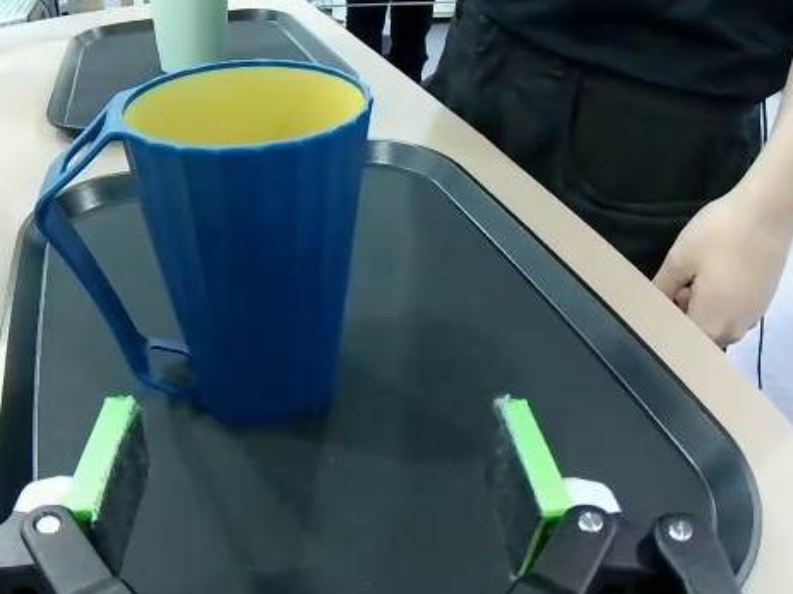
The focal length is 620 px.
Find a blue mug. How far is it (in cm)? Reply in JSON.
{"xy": [249, 151], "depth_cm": 15.7}
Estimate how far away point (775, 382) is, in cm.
124.7
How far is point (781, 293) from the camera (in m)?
1.549
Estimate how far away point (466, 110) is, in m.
0.512
